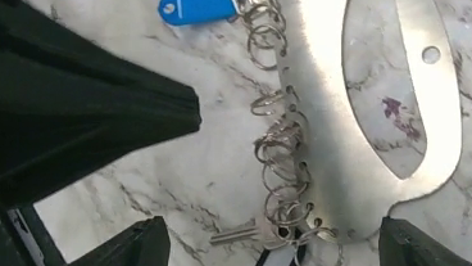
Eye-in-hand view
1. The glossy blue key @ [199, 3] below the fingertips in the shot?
Nope.
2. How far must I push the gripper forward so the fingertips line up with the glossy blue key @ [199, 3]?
168 mm.
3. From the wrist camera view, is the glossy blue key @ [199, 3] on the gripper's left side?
Yep.
